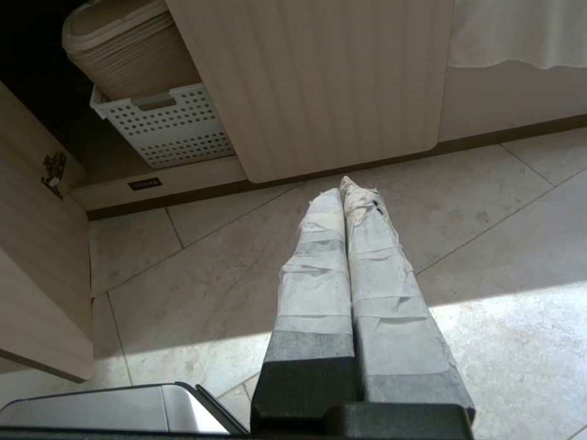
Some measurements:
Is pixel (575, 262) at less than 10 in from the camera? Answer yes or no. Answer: no
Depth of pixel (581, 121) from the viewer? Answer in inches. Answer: around 33 in
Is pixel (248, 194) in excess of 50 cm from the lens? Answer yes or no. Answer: yes
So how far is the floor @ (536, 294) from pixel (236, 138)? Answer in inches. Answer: around 24 in
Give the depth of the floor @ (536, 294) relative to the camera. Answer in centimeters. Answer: around 69 cm
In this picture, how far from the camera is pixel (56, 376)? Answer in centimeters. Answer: around 79 cm
